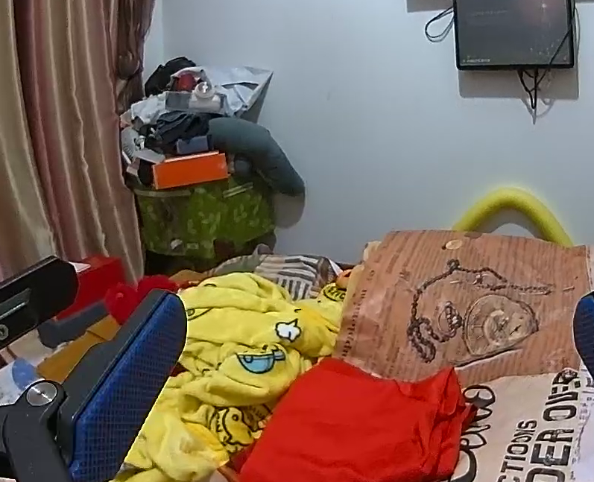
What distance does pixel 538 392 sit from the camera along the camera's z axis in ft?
1.688

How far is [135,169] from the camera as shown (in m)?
1.697

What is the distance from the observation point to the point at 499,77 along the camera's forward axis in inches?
51.21

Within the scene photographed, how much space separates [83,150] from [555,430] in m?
1.761

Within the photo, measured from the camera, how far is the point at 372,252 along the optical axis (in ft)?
2.726

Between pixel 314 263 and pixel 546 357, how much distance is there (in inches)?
28.46

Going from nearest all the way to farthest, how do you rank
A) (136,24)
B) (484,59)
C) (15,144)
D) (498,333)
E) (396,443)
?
(396,443), (498,333), (484,59), (15,144), (136,24)

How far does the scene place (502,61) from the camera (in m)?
1.216

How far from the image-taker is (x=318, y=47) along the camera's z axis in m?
1.623

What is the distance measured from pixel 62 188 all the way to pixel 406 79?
1370 millimetres

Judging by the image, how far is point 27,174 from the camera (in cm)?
149.7

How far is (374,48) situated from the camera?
4.933ft

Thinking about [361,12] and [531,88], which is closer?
[531,88]

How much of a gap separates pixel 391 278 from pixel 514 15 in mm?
970

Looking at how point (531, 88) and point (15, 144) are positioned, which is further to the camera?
point (15, 144)

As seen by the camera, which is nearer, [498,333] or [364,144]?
[498,333]

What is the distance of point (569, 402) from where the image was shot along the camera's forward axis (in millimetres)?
456

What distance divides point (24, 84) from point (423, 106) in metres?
1.536

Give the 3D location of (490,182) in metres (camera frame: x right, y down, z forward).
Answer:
(0.657, -0.188, 1.440)

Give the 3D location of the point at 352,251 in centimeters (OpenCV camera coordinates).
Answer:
(22.2, 4.3, 184.1)

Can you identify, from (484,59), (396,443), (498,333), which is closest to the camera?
(396,443)

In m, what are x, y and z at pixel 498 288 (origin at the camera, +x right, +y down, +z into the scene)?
(0.344, 0.091, 0.734)

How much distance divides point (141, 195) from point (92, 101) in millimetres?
438
